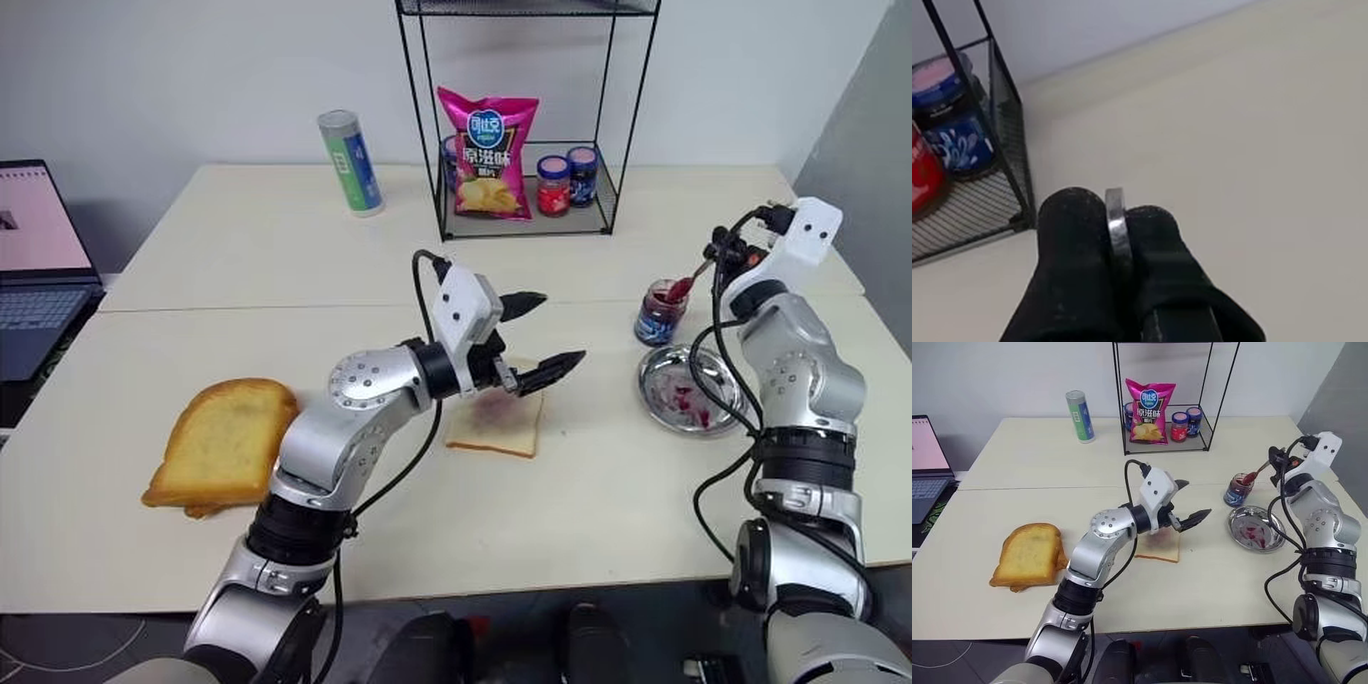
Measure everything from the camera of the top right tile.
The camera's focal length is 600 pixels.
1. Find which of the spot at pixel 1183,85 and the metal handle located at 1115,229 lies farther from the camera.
The spot at pixel 1183,85
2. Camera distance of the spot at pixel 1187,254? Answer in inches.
3.4 inches
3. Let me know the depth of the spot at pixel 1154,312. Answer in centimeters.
7.0 centimeters
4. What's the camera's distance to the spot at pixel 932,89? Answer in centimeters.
40.5 centimeters
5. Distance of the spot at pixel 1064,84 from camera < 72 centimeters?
Yes
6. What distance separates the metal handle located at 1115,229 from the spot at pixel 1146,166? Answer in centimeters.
32.2 centimeters
